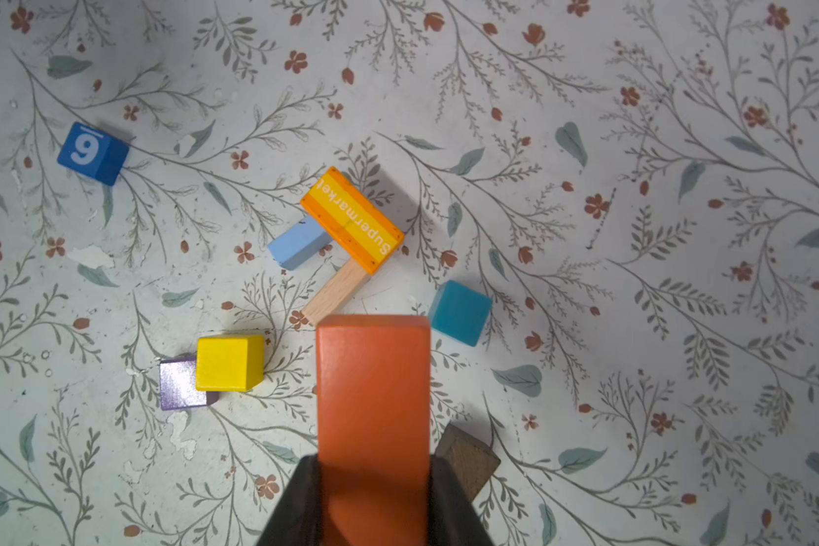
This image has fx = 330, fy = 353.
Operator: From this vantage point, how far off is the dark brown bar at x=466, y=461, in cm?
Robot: 19.7 centimeters
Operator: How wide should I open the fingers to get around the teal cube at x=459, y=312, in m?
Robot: 0.033 meters
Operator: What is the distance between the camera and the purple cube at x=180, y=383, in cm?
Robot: 20.8 centimeters
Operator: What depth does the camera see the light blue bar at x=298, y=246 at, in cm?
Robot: 20.2 centimeters
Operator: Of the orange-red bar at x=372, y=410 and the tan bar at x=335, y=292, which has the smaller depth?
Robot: the orange-red bar
